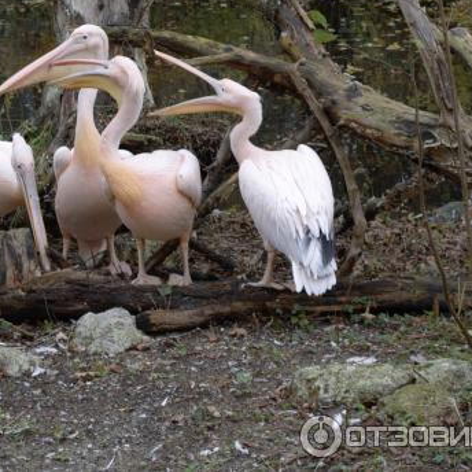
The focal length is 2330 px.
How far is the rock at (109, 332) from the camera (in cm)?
970.3
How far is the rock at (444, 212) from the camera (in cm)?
1516.4
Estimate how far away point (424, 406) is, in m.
7.406
